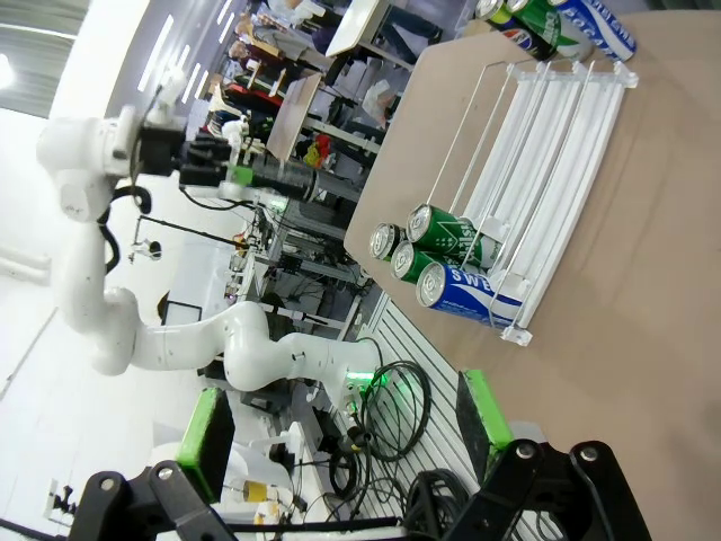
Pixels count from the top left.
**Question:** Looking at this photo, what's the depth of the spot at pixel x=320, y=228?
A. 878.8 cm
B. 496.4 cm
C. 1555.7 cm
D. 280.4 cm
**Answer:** D

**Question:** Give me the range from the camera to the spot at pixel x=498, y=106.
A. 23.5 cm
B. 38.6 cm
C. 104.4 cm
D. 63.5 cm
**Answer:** D

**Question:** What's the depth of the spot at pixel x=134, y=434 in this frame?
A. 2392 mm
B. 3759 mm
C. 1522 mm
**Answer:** A

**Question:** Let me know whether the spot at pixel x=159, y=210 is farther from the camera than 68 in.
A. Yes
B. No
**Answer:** A

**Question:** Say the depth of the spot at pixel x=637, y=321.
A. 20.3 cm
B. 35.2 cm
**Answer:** B

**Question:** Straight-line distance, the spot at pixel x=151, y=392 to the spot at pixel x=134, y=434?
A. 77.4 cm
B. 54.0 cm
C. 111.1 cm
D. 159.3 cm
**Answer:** B

